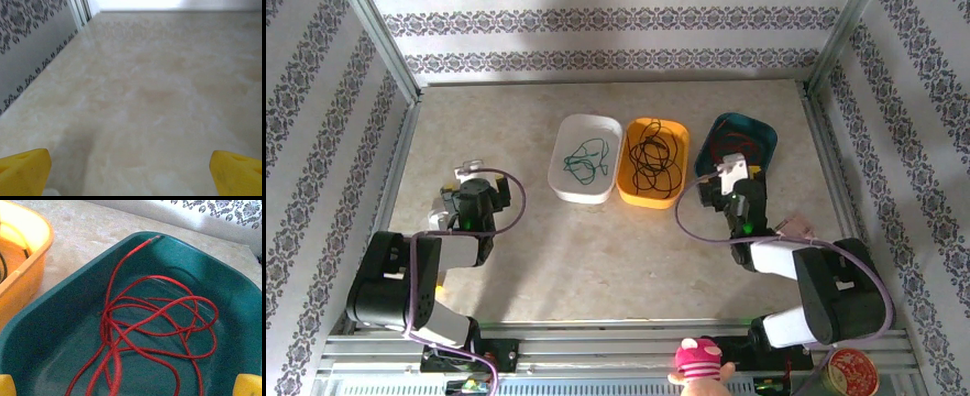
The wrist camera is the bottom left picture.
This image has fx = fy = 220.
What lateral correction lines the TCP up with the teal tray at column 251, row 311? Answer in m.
0.136 metres to the right, more or less.
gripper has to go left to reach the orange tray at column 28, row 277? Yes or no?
yes
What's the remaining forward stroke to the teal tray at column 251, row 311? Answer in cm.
About 13.8 centimetres.
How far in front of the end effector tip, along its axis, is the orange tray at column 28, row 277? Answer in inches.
Still 4.5 inches.
